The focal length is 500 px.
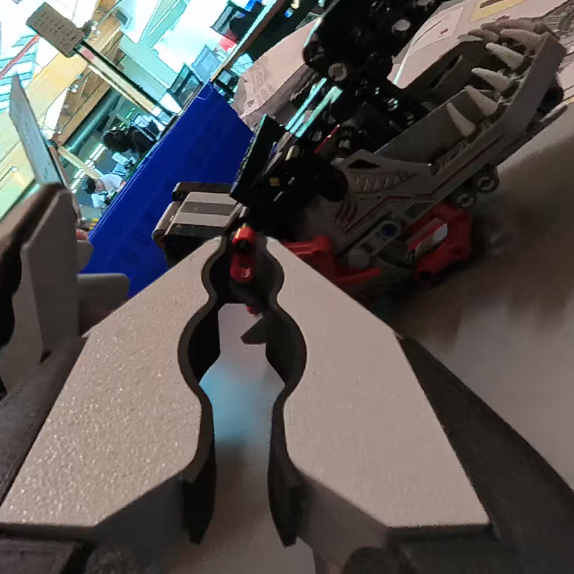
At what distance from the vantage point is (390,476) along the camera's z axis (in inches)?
2.81

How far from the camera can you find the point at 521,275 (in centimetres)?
16.5

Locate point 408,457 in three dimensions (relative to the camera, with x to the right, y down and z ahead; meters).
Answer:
(0.017, 0.025, 0.074)

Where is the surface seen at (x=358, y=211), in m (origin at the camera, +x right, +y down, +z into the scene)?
(0.023, -0.026, 0.175)

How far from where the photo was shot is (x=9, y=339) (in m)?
0.218

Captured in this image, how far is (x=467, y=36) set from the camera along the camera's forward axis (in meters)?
0.170

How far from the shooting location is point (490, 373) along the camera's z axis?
150 millimetres

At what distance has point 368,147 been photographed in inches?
6.69

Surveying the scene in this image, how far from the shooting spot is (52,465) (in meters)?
0.068

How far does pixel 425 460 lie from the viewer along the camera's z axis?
0.074 meters

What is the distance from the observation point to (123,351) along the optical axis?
3.47 inches

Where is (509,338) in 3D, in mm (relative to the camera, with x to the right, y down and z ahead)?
(63, 15, 154)
